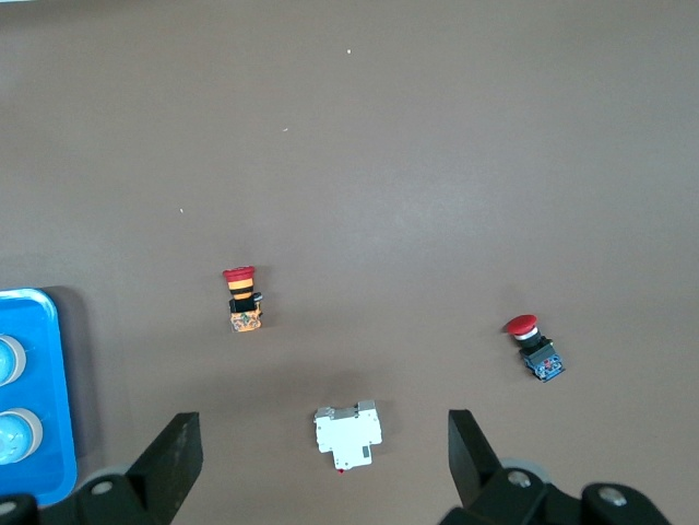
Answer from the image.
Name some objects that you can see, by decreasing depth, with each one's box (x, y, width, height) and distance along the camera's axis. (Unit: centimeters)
- blue plastic tray: [0, 289, 76, 215], 53.1 cm
- white plastic part: [0, 335, 26, 51], 52.6 cm
- white plastic part: [0, 408, 43, 54], 52.4 cm
- blue toy with red cap: [507, 314, 58, 68], 51.2 cm
- red and orange toy figure: [223, 266, 39, 65], 51.1 cm
- white plastic part: [315, 400, 67, 71], 50.6 cm

